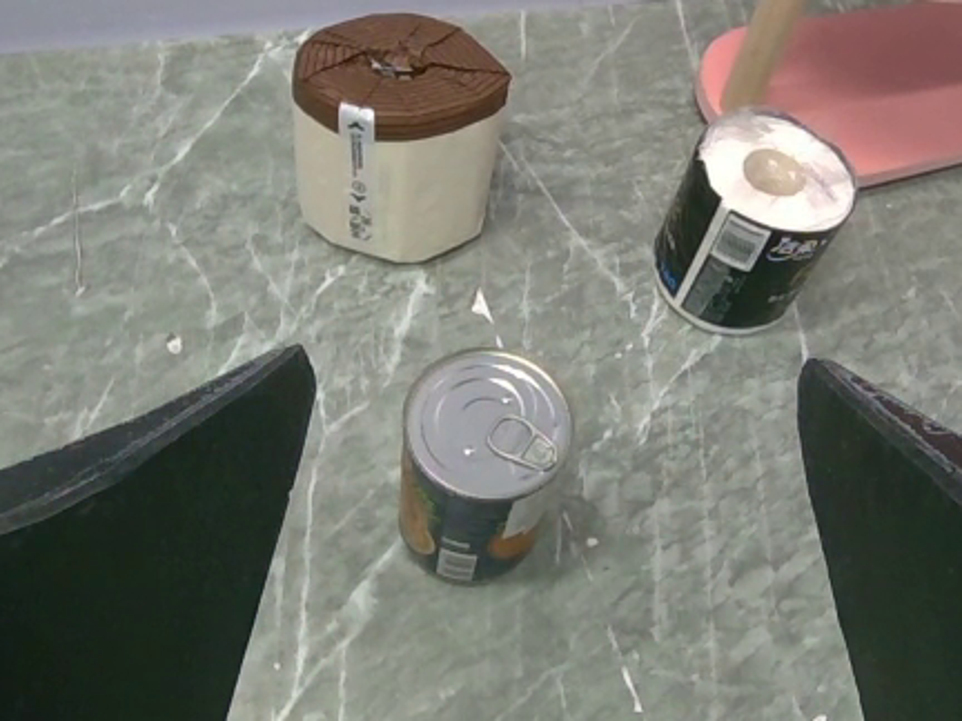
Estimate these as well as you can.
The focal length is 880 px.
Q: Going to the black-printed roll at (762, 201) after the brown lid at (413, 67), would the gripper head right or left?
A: right
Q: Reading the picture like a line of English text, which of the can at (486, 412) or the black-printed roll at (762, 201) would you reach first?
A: the can
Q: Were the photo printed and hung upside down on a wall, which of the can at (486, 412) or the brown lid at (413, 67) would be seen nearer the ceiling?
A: the can
